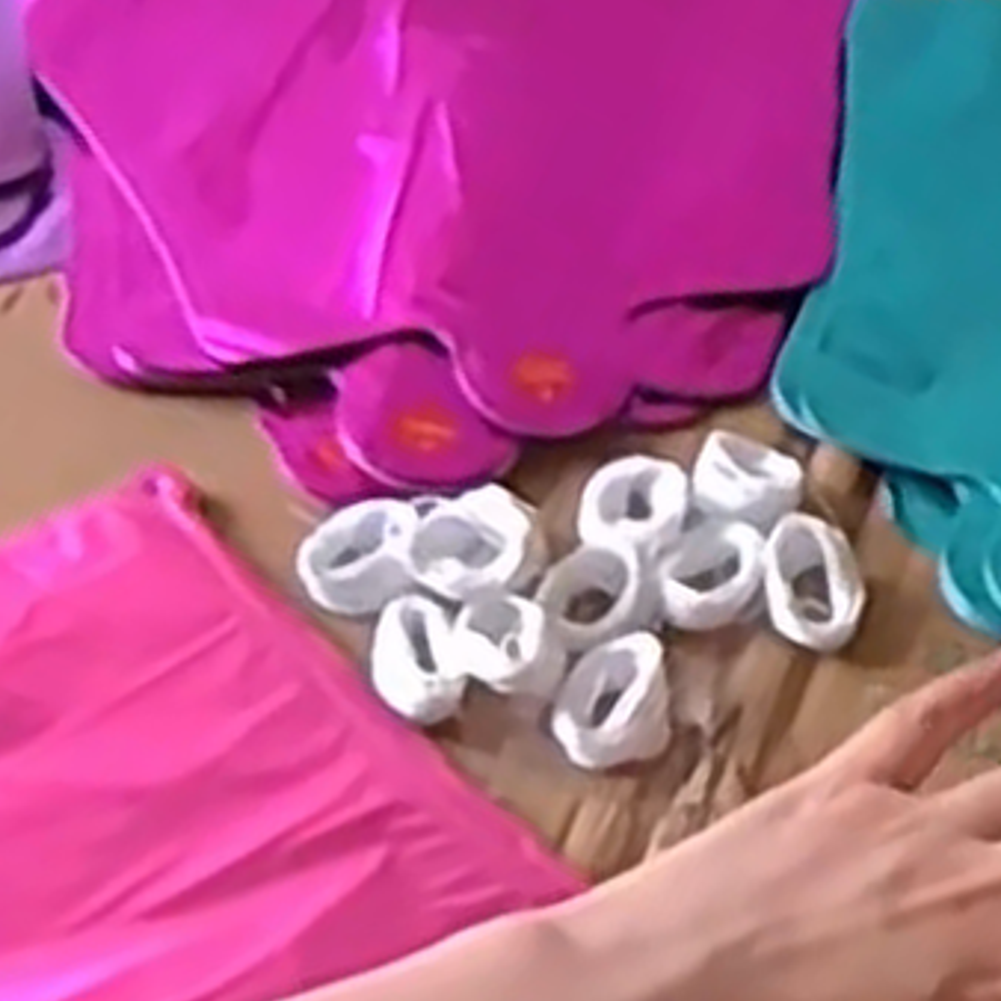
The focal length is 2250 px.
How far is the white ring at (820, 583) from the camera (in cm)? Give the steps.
Endpoints: (813, 515), (813, 653)
Actual span ≈ 3.1 cm
Span in pixels = 653 − 515 = 138 px
Depth = focal length × actual span ÷ span in pixels = 2250 × 3.1 ÷ 138 = 50.5 cm
